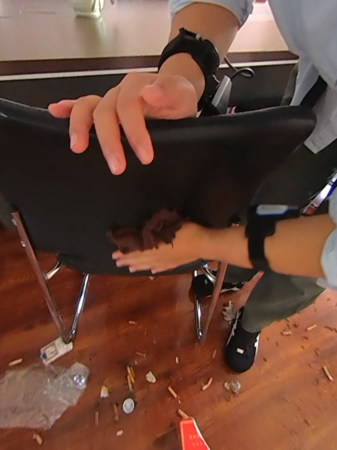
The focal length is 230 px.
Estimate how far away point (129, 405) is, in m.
0.708
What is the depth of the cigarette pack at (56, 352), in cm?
79.5
